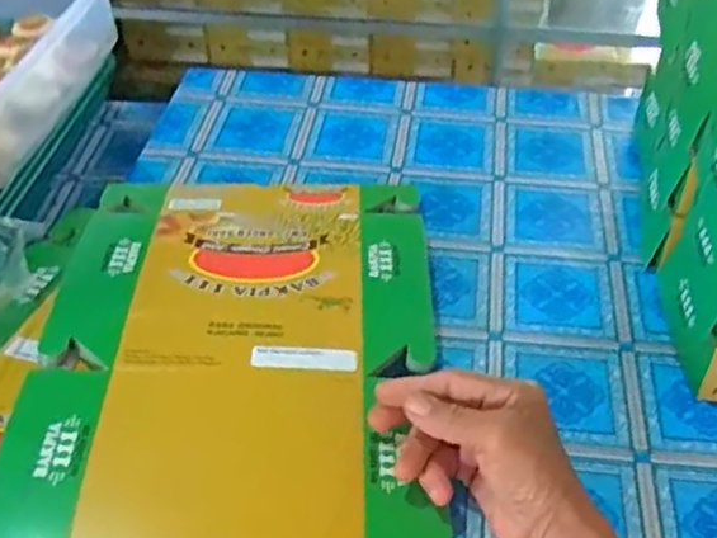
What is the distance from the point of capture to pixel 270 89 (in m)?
0.832

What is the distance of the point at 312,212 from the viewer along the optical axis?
63.9 cm

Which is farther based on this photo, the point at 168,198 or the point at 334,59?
the point at 334,59

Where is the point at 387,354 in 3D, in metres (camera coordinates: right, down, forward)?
(0.021, 0.058, 0.528)

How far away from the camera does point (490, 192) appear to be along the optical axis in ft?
2.290

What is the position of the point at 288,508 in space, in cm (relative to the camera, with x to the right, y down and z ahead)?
(-3.9, 13.6, 44.4)

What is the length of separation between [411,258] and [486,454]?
214 mm

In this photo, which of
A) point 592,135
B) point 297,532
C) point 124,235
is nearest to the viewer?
point 297,532

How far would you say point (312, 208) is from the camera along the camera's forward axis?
0.644 meters

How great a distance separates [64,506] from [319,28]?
1187 millimetres

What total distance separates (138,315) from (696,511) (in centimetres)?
37.3

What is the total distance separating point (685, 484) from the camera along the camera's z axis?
46.2 cm

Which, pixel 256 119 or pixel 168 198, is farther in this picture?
pixel 256 119

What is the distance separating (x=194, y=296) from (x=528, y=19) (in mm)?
959

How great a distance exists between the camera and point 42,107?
2.196 ft

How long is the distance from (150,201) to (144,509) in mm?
305

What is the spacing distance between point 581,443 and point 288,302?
220 millimetres

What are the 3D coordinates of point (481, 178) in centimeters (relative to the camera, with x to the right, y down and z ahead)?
(11.2, -7.9, 71.4)

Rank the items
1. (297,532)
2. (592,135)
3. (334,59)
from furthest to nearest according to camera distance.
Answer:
(334,59) → (592,135) → (297,532)

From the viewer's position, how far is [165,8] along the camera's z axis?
4.936ft

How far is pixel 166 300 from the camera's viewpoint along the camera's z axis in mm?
548

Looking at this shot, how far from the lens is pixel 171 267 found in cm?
57.5

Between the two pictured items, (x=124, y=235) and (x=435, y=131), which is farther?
(x=435, y=131)
